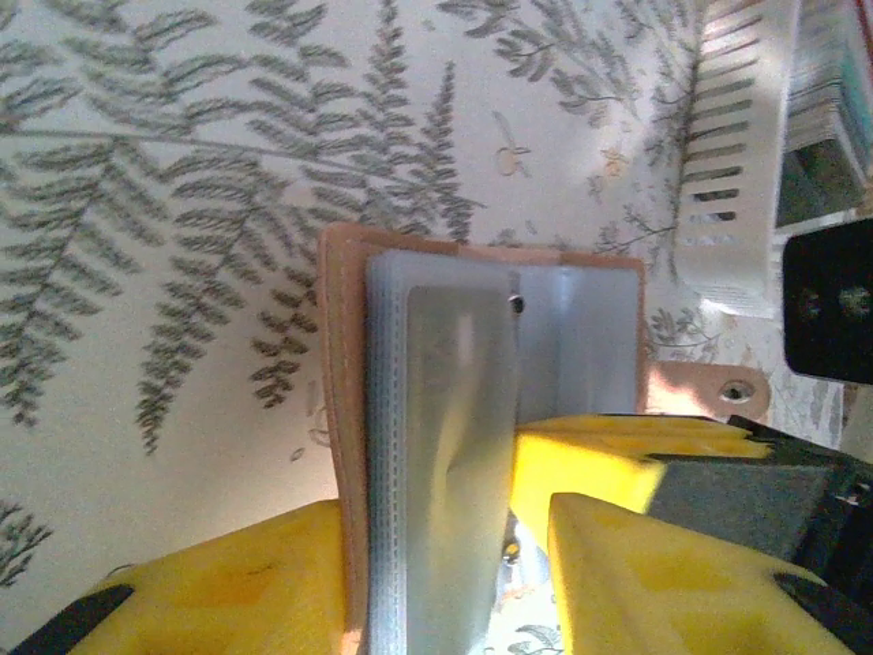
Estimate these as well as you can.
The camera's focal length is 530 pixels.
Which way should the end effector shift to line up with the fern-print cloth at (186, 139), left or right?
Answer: Left.
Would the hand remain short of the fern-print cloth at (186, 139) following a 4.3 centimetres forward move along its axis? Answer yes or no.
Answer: No.
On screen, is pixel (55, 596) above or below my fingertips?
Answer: Below.
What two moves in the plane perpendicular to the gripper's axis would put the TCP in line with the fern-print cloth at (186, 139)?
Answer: Left: 4.6 centimetres and up: 6.1 centimetres.
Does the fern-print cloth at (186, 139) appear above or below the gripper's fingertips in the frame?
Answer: Above.
